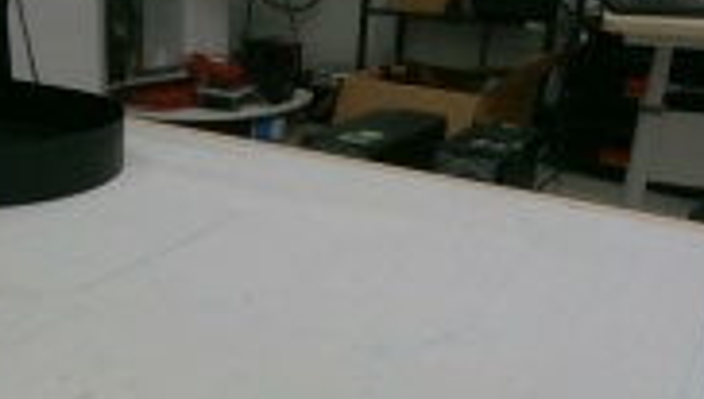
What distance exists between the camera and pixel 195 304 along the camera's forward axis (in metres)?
0.307

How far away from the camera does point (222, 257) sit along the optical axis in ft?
1.158

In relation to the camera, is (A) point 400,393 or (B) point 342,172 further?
(B) point 342,172

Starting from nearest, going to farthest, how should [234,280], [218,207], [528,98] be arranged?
1. [234,280]
2. [218,207]
3. [528,98]

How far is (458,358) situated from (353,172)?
21.5 cm

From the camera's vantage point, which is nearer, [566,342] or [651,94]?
[566,342]

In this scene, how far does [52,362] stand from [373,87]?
8.484 ft

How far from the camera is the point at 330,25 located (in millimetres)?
3472

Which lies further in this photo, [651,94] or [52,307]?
[651,94]

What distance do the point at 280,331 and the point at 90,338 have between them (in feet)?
0.216

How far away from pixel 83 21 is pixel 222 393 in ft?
7.899

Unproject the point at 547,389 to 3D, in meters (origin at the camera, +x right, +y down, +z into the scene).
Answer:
(0.059, 0.059, 0.269)

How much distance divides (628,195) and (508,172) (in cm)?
24.4

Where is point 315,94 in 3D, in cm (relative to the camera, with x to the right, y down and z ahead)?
(-15.7, -40.5, 337.0)

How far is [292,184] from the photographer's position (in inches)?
18.12

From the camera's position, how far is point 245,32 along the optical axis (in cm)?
354.4

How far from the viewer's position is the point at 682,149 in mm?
1840

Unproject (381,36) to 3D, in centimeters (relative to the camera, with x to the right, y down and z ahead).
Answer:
(9.6, -63.2, 344.4)

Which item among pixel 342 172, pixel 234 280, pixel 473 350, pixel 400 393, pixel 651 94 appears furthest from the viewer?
pixel 651 94

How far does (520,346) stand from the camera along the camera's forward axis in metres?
0.294

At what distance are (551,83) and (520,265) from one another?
269.3 cm

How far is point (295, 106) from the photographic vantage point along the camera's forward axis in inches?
125.36

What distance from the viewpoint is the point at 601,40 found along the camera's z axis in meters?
2.831
